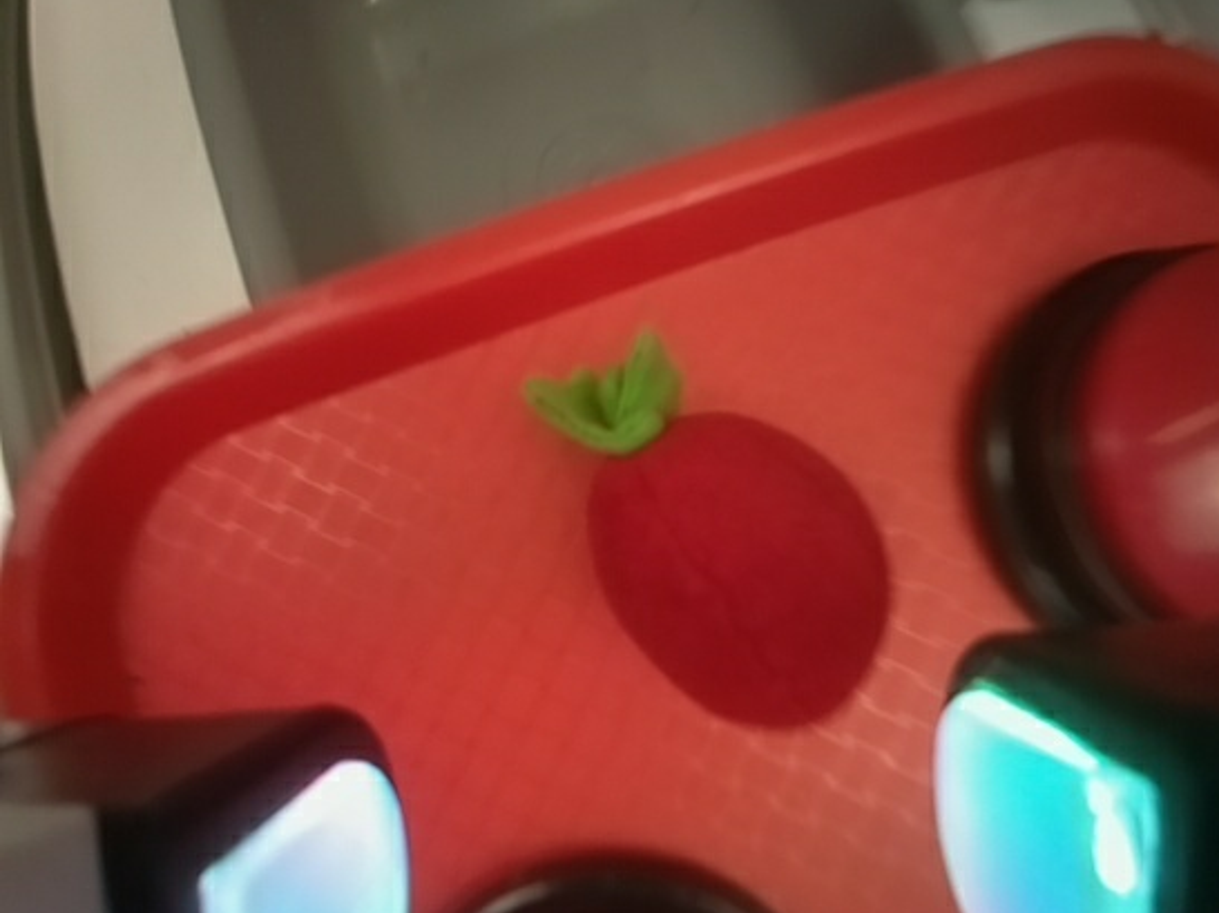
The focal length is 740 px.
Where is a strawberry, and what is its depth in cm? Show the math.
Position in the image: (737, 550)
Edges: (646, 333), (806, 721)
Size in pixels = sqrt((806 - 646)^2 + (721 - 333)^2) = 420 px
Actual size: about 6.7 cm
Depth = focal length * actual size / size in pixels = 740 * 6.7 / 420 = 11.8 cm
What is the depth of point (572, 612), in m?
0.146
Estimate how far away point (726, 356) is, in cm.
15.3
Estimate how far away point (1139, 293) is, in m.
0.127
